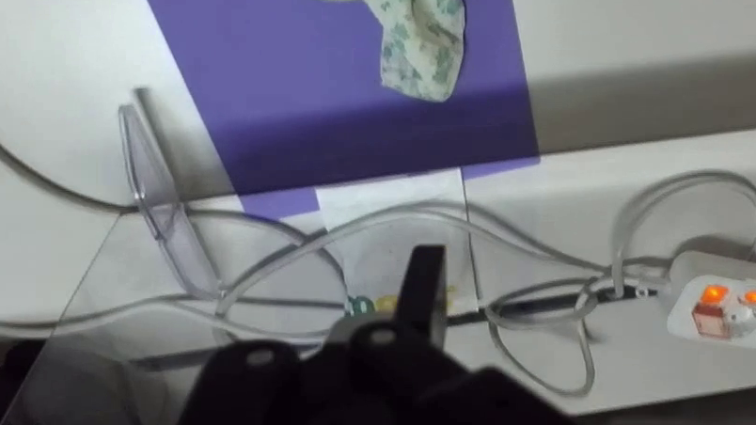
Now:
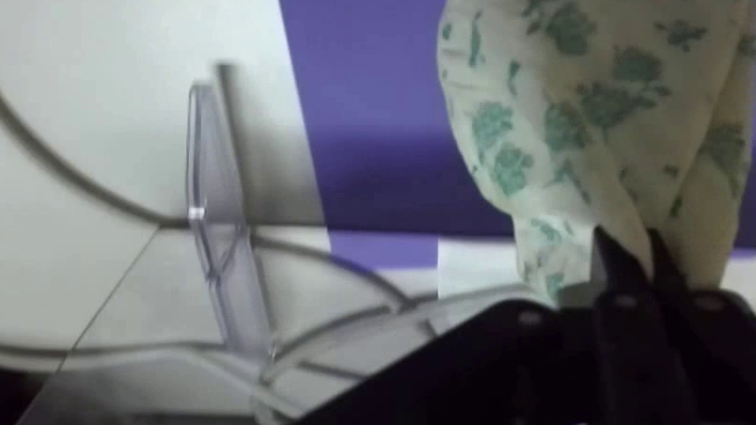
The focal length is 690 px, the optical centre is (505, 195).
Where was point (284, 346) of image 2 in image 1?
[229, 287]
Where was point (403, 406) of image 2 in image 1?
on the gripper
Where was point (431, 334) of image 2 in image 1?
[328, 258]
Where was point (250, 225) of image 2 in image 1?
[183, 201]
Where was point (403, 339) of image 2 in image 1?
[310, 265]
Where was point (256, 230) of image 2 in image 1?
[188, 204]
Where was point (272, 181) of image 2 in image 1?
[192, 168]
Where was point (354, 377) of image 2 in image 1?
[284, 303]
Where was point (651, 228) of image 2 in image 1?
moved
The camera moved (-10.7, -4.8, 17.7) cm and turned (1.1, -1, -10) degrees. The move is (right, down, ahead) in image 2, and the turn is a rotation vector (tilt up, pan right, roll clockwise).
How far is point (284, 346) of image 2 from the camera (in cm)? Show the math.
Match in image 1: (229, 287)
Lens distortion: small
With the camera's turn undone = (229, 287) rotated by (-1.1, 1, 10) degrees = (229, 252)
Shift in y = 252 - 346 = -94 px
Pixels from centre = 252 - 195 = 57 px
Depth = (focal length * move down - pixels from centre * move ahead) / shift = (690 * (-4.8) - 57 * 17.7) / (-94) = (-3312 - 1008.9) / (-94) = -4320.9 / (-94) = 46.0 cm
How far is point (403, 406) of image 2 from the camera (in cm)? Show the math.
Match in image 1: it moves with the camera, so can't triangulate
Depth by eye ~ 9.7 cm
